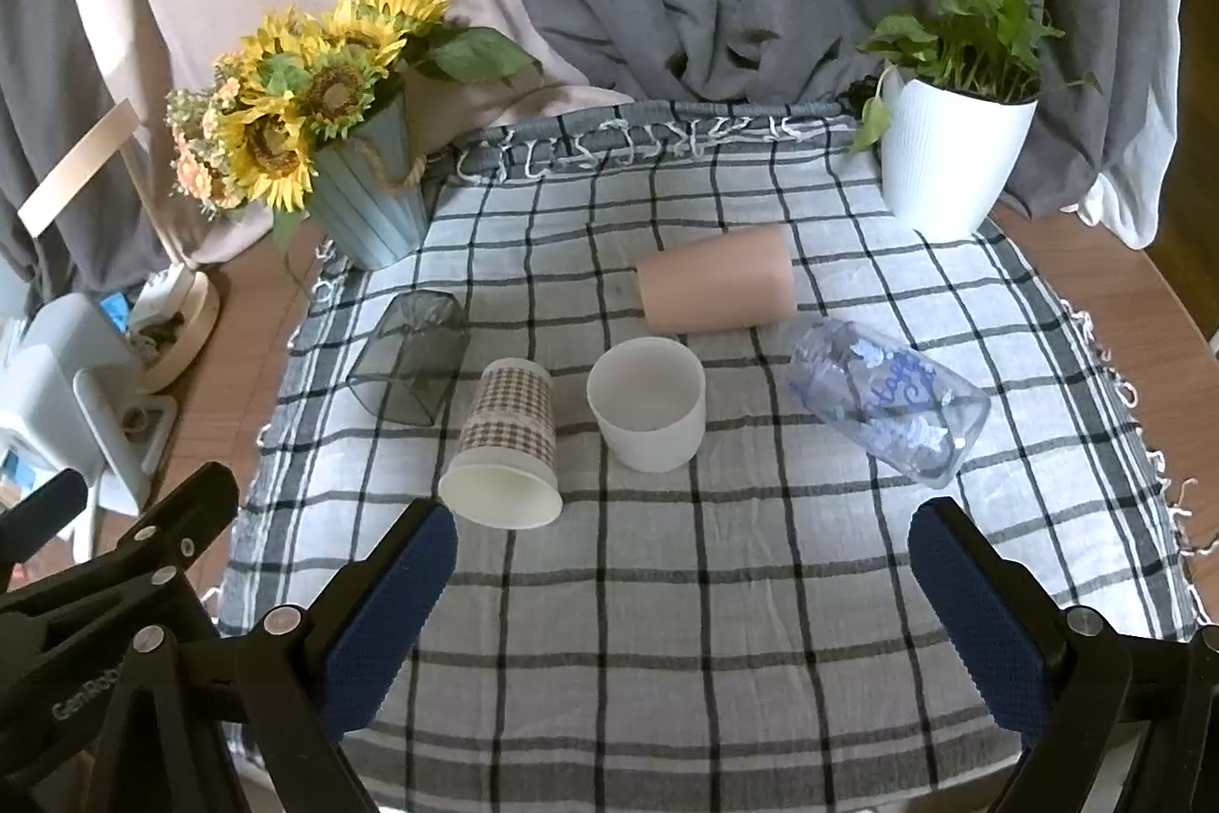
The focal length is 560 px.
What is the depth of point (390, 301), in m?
0.469
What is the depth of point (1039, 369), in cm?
37.0
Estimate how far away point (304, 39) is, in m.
0.312
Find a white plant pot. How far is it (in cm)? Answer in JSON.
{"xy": [950, 148], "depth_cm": 39.4}
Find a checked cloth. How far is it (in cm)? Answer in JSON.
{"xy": [719, 645], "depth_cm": 27.4}
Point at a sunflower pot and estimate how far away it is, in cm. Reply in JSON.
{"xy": [368, 205], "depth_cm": 43.9}
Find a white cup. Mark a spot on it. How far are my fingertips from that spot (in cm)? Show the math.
Where the fingertips would meet: pixel (684, 495), depth ≈ 12.9 cm
White cup: pixel (650, 384), depth ≈ 31.7 cm
Forward = object depth - fingertip depth = 31.7 - 12.9 = 18.8 cm
Right of the fingertips ≈ -1.8 cm
Down from the fingertips ≈ -1.2 cm
Distance = √(forward² + right² + down²) = √(18.8² + (-1.8)² + (-1.2)²) = 18.9 cm
